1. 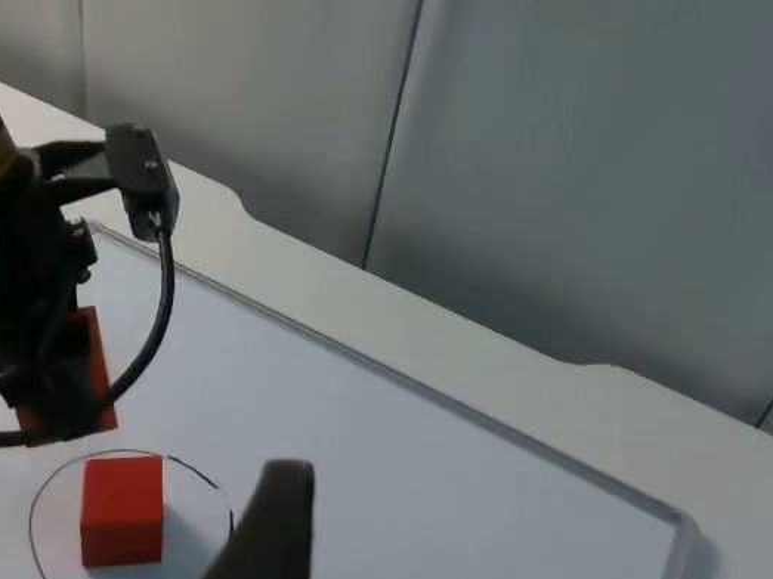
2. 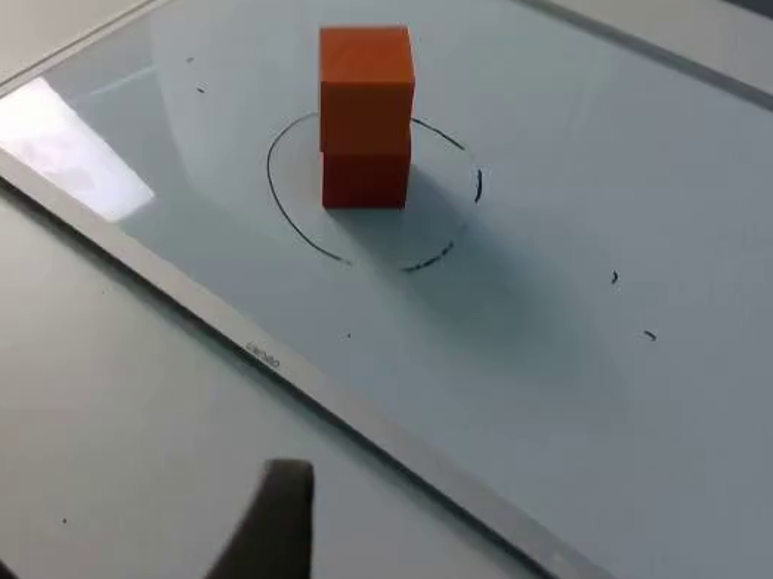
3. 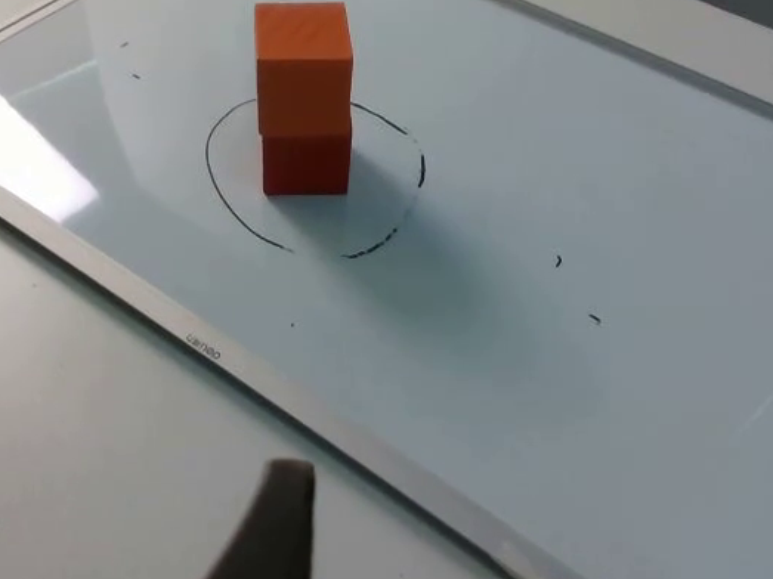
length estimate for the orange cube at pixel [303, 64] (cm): 7.0
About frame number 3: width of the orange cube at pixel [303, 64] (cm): 4.8
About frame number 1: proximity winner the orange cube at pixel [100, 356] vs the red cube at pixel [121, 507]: orange cube
